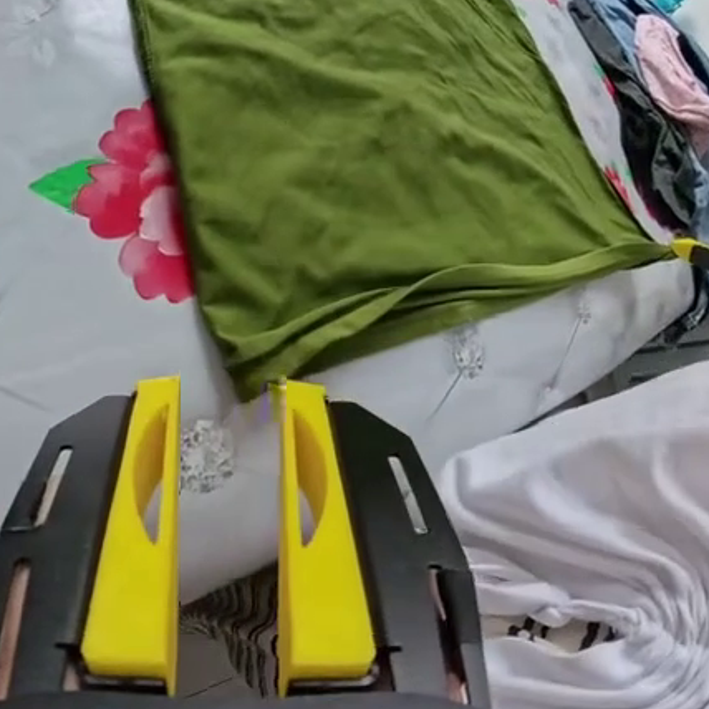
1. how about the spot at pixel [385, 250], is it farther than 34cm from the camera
no
